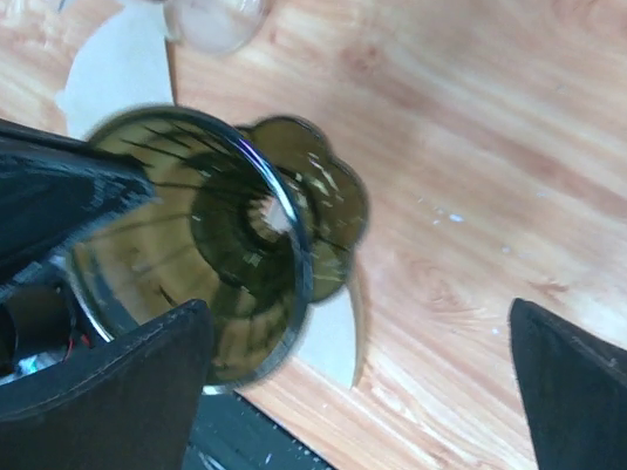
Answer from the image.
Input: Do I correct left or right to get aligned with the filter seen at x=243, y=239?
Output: Pretty sure it's left.
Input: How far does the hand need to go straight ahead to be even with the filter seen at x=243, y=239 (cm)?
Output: The filter seen at x=243, y=239: 8cm.
